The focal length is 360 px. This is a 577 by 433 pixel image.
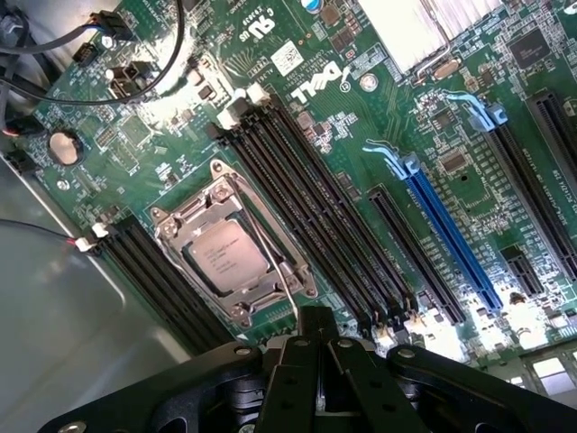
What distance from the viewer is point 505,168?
0.167 meters

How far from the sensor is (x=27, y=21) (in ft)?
0.701

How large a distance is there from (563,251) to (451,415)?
133 mm

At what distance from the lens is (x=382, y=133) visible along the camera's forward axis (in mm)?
178

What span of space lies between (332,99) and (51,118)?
0.177 m

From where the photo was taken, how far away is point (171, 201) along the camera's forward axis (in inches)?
8.78

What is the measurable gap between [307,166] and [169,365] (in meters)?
0.183

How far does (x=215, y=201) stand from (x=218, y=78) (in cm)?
6.9

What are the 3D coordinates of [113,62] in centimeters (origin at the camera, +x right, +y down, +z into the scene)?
(-9.8, -8.9, 19.7)

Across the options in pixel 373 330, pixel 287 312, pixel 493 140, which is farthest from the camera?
pixel 287 312

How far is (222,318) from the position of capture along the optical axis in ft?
0.828

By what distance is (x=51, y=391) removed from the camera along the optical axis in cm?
19.2

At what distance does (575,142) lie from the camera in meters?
0.157

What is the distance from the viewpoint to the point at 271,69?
17.8 centimetres

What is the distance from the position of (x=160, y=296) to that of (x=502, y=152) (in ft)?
0.737

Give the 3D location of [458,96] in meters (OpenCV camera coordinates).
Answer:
(0.072, -0.053, 0.149)

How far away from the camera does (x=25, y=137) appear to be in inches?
9.10

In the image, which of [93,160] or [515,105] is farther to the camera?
[93,160]

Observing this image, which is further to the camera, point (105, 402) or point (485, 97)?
point (485, 97)

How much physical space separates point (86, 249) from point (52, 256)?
0.069ft

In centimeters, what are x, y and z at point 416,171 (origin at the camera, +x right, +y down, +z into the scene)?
(6.0, -2.3, 16.6)

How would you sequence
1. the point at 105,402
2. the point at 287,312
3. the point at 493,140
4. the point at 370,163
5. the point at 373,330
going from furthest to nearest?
the point at 287,312, the point at 373,330, the point at 370,163, the point at 493,140, the point at 105,402

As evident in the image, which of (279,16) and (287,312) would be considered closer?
(279,16)
